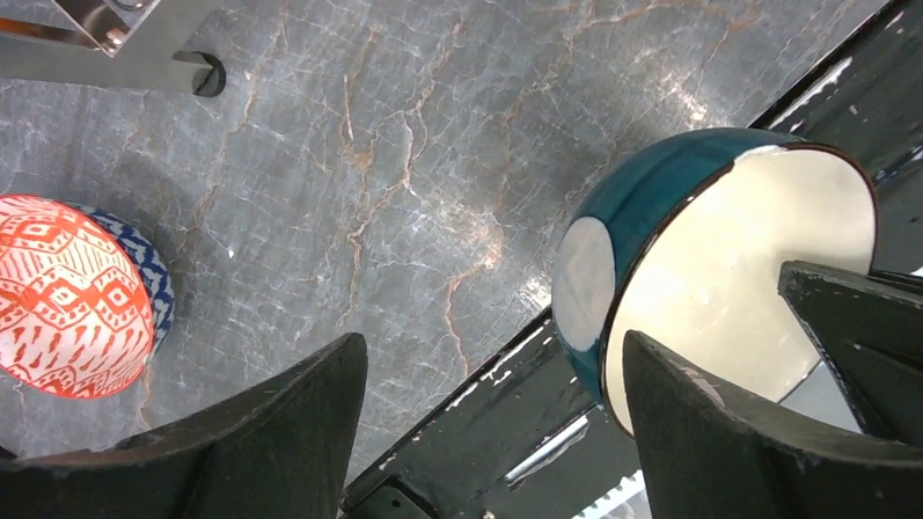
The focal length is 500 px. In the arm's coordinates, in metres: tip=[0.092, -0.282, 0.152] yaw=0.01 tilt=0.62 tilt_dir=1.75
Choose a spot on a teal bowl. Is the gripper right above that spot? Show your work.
Teal bowl: at (731, 202)
Going straight down, the gripper lands at: (524, 244)
Gap right in the picture ≈ 0.080 m
Gap up in the picture ≈ 0.036 m
Picture right, in the arm's axes = (cos(yaw), sin(yaw)) = (cos(0.01), sin(0.01)) = (1.000, 0.010)
Picture up, in the arm's axes = (-sin(yaw), cos(yaw)) = (-0.010, 1.000)
Move = gap right * picture right + gap up * picture up = 0.080 * (1.000, 0.010) + 0.036 * (-0.010, 1.000) = (0.080, 0.037) m
New position = tip + move = (0.092, -0.282) + (0.080, 0.037) = (0.172, -0.245) m
Distance to move = sqrt(0.080^2 + 0.037^2) = 0.088 m
Lined up (within 0.02 m)? 0.088 >= 0.02, so no
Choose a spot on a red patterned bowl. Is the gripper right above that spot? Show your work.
Red patterned bowl: at (77, 313)
Going straight down, the gripper lands at: (524, 244)
Gap right in the picture ≈ -0.281 m
Gap up in the picture ≈ -0.044 m
Picture right, in the arm's axes = (cos(yaw), sin(yaw)) = (cos(0.01), sin(0.01)) = (1.000, 0.010)
Picture up, in the arm's axes = (-sin(yaw), cos(yaw)) = (-0.010, 1.000)
Move = gap right * picture right + gap up * picture up = -0.281 * (1.000, 0.010) + (-0.044) * (-0.010, 1.000) = (-0.281, -0.047) m
New position = tip + move = (0.092, -0.282) + (-0.281, -0.047) = (-0.189, -0.329) m
Distance to move = sqrt((-0.281)^2 + (-0.047)^2) = 0.285 m
Lined up (within 0.02 m)? 0.285 >= 0.02, so no
